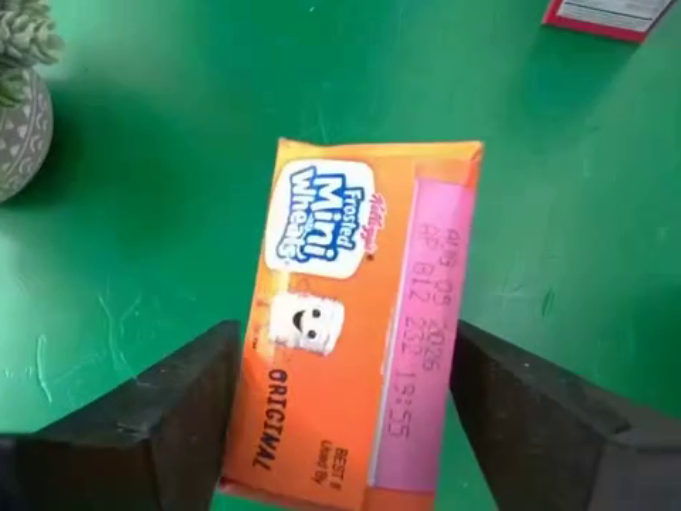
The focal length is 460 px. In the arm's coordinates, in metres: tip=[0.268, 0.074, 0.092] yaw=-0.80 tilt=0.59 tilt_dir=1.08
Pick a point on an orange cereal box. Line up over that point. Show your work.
Orange cereal box: at (349, 338)
Going straight down, the gripper lands at: (344, 340)
Offset right in the picture ≈ 0.004 m
Offset up in the picture ≈ -0.001 m
Picture right, in the arm's axes = (cos(yaw), sin(yaw)) = (cos(-0.80), sin(-0.80)) = (0.697, -0.717)
Picture up, in the arm's axes = (-sin(yaw), cos(yaw)) = (0.717, 0.697)
Move = offset right * picture right + offset up * picture up = 0.004 * (0.697, -0.717) + (-0.001) * (0.717, 0.697) = (0.002, -0.004) m
New position = tip + move = (0.268, 0.074) + (0.002, -0.004) = (0.270, 0.070) m
Distance to move = sqrt(0.002^2 + (-0.004)^2) = 0.004 m
Lined up already (within 0.02 m)? 0.004 < 0.02, so yes
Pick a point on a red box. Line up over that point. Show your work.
Red box: at (624, 20)
Going straight down, the gripper lands at: (344, 340)
Offset right in the picture ≈ 0.111 m
Offset up in the picture ≈ 0.132 m
Picture right, in the arm's axes = (cos(yaw), sin(yaw)) = (cos(-0.80), sin(-0.80)) = (0.697, -0.717)
Picture up, in the arm's axes = (-sin(yaw), cos(yaw)) = (0.717, 0.697)
Move = offset right * picture right + offset up * picture up = 0.111 * (0.697, -0.717) + 0.132 * (0.717, 0.697) = (0.172, 0.012) m
New position = tip + move = (0.268, 0.074) + (0.172, 0.012) = (0.440, 0.086) m
Distance to move = sqrt(0.172^2 + 0.012^2) = 0.172 m
Lined up already (within 0.02 m)? 0.172 >= 0.02, so no
